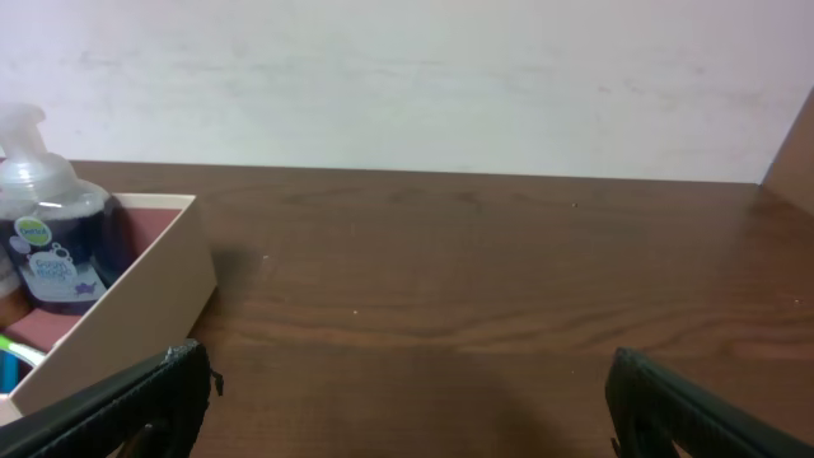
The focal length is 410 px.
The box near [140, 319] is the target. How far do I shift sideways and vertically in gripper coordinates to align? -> left by 16.6 cm and down by 8.9 cm
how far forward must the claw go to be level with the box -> 13.7 cm
